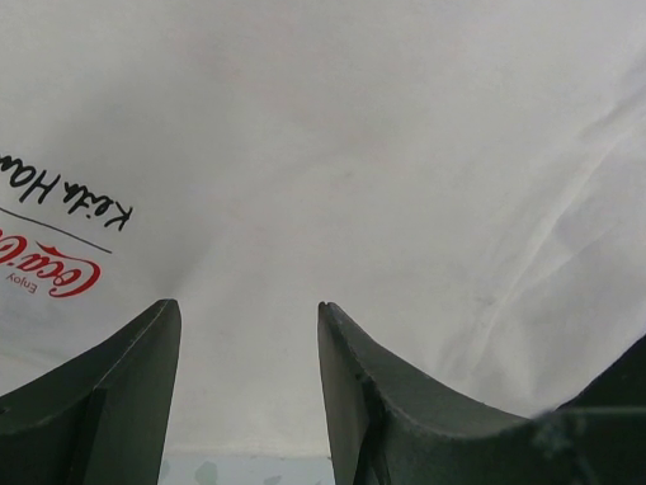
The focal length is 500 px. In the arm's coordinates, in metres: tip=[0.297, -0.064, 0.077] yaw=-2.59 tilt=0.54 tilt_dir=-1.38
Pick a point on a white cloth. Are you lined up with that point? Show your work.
White cloth: pixel (402, 122)
Spot straight below the gripper: (219, 233)
Gap right in the image: about 0.082 m
Gap up in the image: about 0.045 m
Image right, in the arm's axes = (cos(yaw), sin(yaw)) = (cos(-2.59), sin(-2.59)) = (-0.852, -0.524)
Image up, in the arm's axes = (-sin(yaw), cos(yaw)) = (0.524, -0.852)
Move = gap right * image right + gap up * image up = 0.082 * (-0.852, -0.524) + 0.045 * (0.524, -0.852) = (-0.046, -0.081) m
Target = tip + move = (0.297, -0.064) + (-0.046, -0.081) = (0.251, -0.145) m
Length of the move = sqrt((-0.046)^2 + (-0.081)^2) = 0.093 m
Lined up (within 0.02 m)? 0.093 >= 0.02, so no
